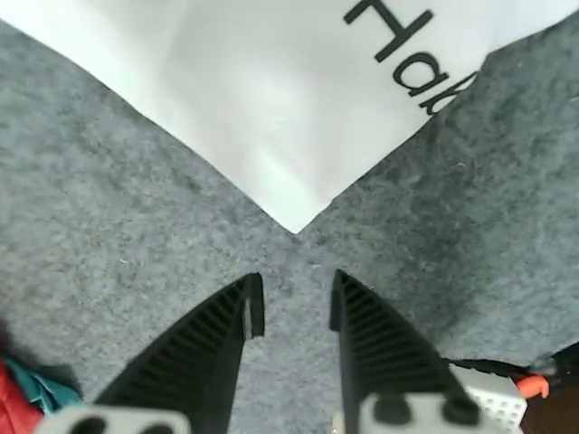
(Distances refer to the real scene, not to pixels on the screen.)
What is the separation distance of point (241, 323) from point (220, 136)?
0.233ft

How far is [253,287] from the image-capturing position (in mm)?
123

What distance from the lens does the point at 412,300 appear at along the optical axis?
0.208m

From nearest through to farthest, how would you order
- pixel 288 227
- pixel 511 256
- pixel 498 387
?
pixel 288 227, pixel 511 256, pixel 498 387

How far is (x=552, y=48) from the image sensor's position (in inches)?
5.78

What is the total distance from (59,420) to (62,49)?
111 millimetres

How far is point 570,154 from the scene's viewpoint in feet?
0.564

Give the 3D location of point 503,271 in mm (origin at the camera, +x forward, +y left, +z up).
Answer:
(205, -107, -27)

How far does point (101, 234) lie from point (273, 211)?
2.77 inches

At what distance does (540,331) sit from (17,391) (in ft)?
0.899

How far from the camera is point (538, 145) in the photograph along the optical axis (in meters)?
0.168

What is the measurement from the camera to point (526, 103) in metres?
0.157

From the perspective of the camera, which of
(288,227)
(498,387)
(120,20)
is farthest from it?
(498,387)

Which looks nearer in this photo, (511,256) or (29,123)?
(29,123)

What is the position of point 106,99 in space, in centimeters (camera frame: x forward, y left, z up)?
(13.9, 6.2, 4.0)

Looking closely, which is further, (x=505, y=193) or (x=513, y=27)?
(x=505, y=193)

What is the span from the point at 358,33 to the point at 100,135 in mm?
96

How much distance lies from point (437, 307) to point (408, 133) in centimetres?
10.2

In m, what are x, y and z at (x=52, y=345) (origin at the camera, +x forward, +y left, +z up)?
(0.196, 0.113, -0.061)

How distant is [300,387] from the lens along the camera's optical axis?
0.771 feet

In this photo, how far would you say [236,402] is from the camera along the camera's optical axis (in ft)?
0.774

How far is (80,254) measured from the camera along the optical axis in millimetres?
171
